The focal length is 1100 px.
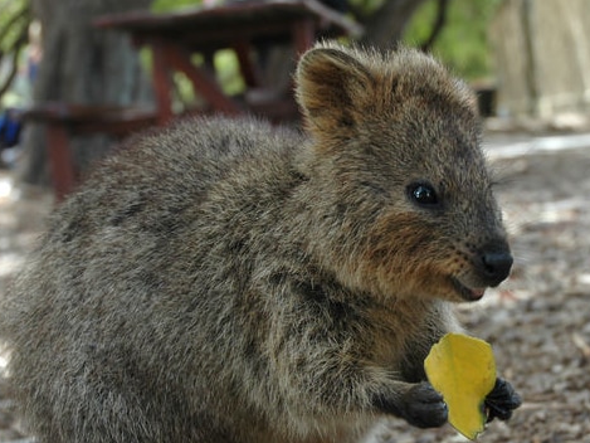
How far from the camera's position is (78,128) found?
9.21 metres

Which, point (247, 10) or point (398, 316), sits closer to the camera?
point (398, 316)

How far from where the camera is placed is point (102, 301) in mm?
2990

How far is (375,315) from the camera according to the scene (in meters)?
2.90

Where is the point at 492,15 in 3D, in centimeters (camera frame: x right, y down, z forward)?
(688, -716, 3831)

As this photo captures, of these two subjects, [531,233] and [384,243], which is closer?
[384,243]

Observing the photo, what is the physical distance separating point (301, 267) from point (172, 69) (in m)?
5.89

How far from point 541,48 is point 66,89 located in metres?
18.6

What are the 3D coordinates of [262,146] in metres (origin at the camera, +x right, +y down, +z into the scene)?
(-0.10, -0.22, 3.32)

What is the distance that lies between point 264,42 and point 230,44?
2.15 feet

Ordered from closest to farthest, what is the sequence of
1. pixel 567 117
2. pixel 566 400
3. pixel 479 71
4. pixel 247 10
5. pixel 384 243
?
pixel 384 243 → pixel 566 400 → pixel 247 10 → pixel 567 117 → pixel 479 71

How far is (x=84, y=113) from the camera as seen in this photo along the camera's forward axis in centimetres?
885

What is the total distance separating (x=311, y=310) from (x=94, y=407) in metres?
0.62

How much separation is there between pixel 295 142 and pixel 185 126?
468 millimetres

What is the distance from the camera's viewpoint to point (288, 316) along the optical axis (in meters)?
2.86

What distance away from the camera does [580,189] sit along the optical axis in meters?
10.0

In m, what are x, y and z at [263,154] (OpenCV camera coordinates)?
(-0.09, -0.20, 3.25)

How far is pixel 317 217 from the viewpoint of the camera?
2.92 metres

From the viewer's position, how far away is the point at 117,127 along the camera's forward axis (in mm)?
8804

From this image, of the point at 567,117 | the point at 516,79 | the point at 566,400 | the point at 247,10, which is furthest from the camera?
the point at 516,79

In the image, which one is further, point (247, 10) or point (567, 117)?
point (567, 117)

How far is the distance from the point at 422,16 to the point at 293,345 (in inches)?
1207

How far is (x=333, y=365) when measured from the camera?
280 centimetres
